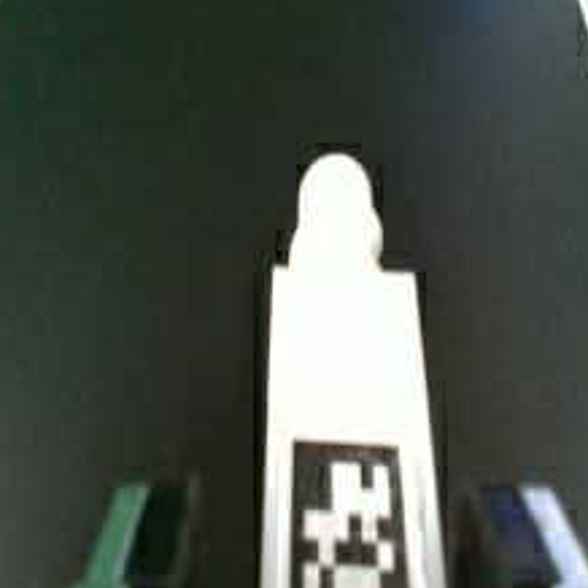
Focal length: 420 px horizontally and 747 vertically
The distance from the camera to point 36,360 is 12.2 cm.
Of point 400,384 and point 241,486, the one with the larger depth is point 241,486.
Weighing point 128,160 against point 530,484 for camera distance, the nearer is point 530,484.
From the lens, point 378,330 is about 8.6 cm away.
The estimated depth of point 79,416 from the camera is 11.6 cm.
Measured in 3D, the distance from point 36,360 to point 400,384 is 10.1 cm.
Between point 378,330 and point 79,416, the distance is 8.1 cm.
